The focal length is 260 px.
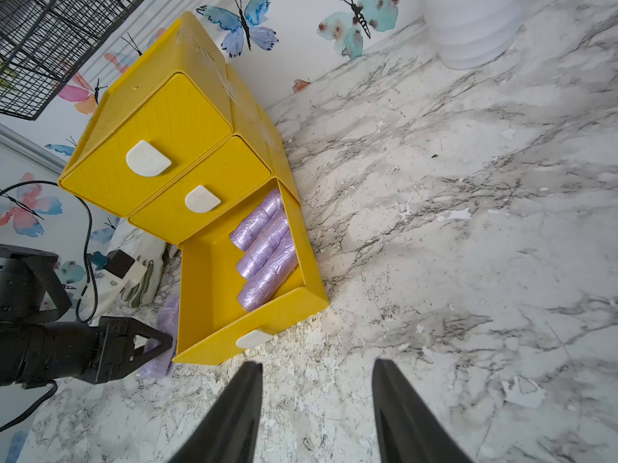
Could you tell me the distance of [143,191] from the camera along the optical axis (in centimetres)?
31.1

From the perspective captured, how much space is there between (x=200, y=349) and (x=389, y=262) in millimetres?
237

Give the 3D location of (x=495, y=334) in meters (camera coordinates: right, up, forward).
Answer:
(0.159, -0.081, 0.220)

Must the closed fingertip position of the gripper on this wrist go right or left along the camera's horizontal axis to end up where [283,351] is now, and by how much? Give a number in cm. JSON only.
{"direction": "left", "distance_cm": 3.2}

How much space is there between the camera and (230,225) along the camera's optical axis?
1.436 feet

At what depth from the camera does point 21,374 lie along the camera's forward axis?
24.7 centimetres

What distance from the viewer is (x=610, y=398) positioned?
17.5 cm

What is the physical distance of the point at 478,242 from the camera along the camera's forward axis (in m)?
0.258

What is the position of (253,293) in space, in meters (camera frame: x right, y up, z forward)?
(-0.069, -0.071, 0.323)

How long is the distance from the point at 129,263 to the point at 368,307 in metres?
0.311

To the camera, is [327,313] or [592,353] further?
[327,313]

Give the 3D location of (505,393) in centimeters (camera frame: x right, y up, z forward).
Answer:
(15.3, -11.8, 20.2)

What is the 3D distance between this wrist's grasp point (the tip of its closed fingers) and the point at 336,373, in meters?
0.198

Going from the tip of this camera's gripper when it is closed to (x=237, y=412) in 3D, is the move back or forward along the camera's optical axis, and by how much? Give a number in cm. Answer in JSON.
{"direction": "back", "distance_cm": 1.8}

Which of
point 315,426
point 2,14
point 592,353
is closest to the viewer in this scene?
point 592,353

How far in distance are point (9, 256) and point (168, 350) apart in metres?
0.206

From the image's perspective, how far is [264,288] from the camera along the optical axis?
325mm

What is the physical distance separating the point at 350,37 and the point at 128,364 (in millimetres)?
604

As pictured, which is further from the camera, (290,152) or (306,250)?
(290,152)

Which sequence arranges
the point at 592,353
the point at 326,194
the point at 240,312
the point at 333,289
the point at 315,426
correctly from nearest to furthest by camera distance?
1. the point at 592,353
2. the point at 315,426
3. the point at 333,289
4. the point at 240,312
5. the point at 326,194

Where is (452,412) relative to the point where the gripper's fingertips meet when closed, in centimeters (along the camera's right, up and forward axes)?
(11.6, -8.8, 11.7)

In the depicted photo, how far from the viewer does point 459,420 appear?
0.208 meters

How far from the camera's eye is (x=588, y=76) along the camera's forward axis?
276 mm

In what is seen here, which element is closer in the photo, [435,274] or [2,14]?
[435,274]

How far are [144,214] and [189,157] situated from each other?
0.338 ft

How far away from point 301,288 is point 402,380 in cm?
18.4

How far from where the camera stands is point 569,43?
0.995 feet
